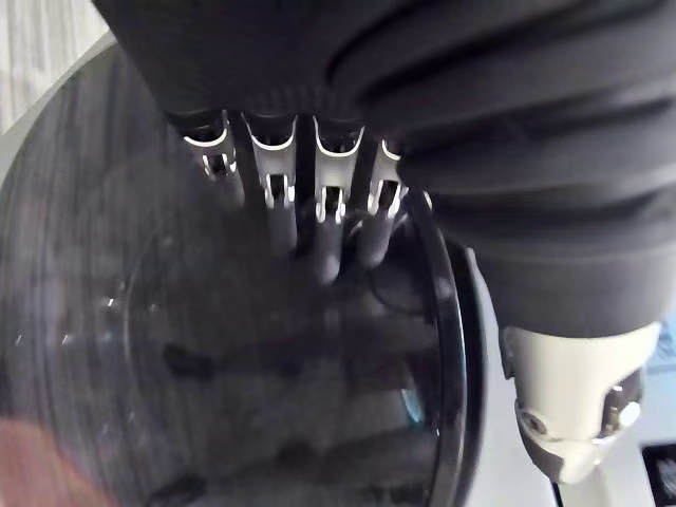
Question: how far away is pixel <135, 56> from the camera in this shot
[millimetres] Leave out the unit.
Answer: 70

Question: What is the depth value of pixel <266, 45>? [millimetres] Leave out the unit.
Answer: 61

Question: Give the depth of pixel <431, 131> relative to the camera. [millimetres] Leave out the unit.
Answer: 62

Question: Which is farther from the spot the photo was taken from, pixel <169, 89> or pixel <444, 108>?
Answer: pixel <169, 89>

